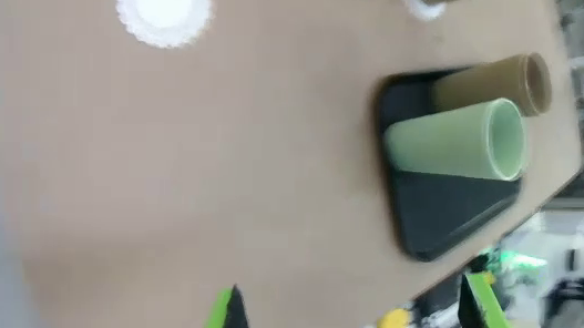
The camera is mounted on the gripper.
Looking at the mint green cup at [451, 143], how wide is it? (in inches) 2.9in
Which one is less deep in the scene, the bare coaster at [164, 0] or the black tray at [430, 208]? the bare coaster
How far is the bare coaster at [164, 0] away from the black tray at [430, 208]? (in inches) 17.1in
